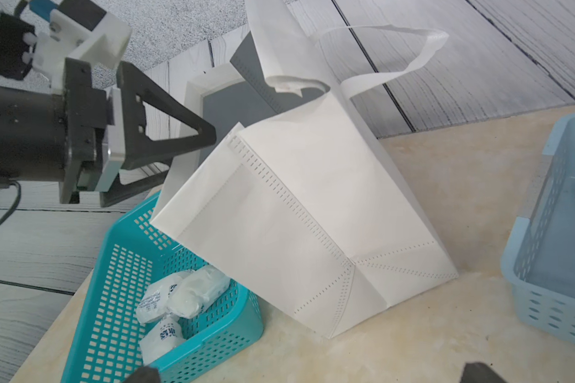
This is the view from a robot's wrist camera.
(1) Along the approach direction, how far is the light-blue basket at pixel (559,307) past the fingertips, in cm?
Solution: That'd be 11.1cm.
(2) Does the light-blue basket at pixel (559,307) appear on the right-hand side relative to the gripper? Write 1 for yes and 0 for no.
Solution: 1
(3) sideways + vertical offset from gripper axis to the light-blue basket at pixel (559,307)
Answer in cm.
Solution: The gripper should go 19.0cm right and 8.5cm down.
